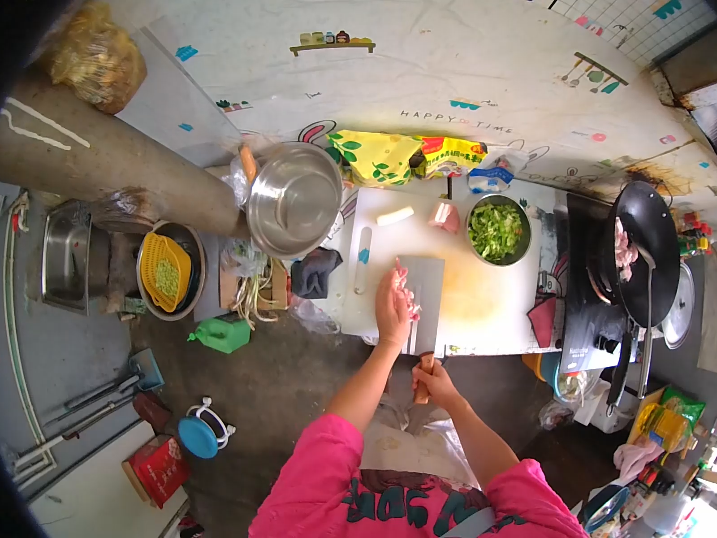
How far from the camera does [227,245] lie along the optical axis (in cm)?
108.9

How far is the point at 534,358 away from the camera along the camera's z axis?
1.001m

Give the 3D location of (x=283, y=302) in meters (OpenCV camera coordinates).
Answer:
(-0.297, 0.130, 1.054)

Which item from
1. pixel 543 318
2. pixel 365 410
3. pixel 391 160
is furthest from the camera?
pixel 543 318

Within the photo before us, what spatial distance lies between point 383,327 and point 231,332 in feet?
2.690

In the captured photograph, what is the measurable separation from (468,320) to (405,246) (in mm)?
213

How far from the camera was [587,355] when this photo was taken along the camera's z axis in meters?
0.478

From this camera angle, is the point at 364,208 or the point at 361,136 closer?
the point at 361,136

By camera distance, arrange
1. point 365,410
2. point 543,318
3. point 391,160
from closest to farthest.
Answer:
point 365,410 < point 391,160 < point 543,318

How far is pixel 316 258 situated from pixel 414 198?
247 mm

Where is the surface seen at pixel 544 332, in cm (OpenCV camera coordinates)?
(43.3, 14.6, 52.8)

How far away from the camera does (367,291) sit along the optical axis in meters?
0.588

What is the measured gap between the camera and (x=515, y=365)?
1164 millimetres

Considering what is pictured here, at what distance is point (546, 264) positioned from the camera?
565mm

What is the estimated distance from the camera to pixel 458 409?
45.4 cm

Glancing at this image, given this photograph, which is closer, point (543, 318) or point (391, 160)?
point (391, 160)

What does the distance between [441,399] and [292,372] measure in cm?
94.9

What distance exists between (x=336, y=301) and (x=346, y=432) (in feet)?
1.021

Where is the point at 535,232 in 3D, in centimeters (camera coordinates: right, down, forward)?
(42.0, -9.4, 56.1)

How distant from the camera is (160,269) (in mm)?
795

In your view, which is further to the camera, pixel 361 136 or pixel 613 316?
pixel 613 316

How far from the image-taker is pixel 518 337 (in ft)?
1.824

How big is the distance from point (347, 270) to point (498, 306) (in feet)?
1.116
